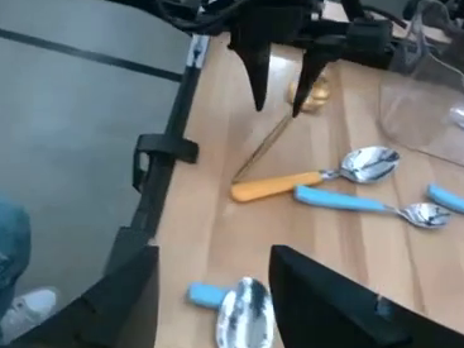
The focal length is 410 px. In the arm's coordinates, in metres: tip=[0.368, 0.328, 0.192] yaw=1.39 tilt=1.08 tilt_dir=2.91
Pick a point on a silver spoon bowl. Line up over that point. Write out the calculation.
Silver spoon bowl: at (244, 315)
Spot straight below the gripper: below the picture
Error right in the picture ≈ 0.056 m
Error up in the picture ≈ 0.064 m
Picture right, in the arm's axes = (cos(yaw), sin(yaw)) = (cos(1.39), sin(1.39)) = (0.180, 0.984)
Picture up, in the arm's axes = (-sin(yaw), cos(yaw)) = (-0.984, 0.180)
Move = error right · picture right + error up · picture up = 0.056 · (0.180, 0.984) + 0.064 · (-0.984, 0.180) = (-0.053, 0.067) m
Goal = tip + move = (0.368, 0.328) + (-0.053, 0.067) = (0.315, 0.395) m
Distance to move = √((-0.053)² + 0.067²) = 0.085 m
Lined up before the move (within 0.02 m)? 0.085 ≥ 0.02, so no
